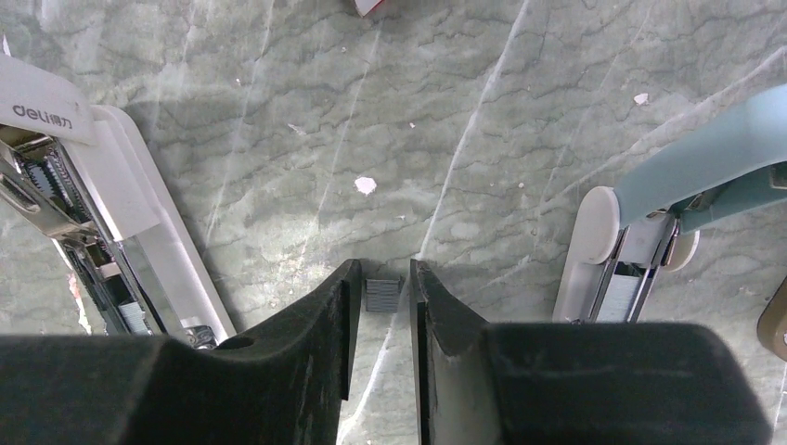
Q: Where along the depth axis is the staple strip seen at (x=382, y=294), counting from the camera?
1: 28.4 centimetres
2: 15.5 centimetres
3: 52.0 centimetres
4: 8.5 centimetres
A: 2
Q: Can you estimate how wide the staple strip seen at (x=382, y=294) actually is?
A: 1.3 centimetres
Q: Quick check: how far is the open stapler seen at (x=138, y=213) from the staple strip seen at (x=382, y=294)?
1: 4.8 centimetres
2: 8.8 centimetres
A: 2
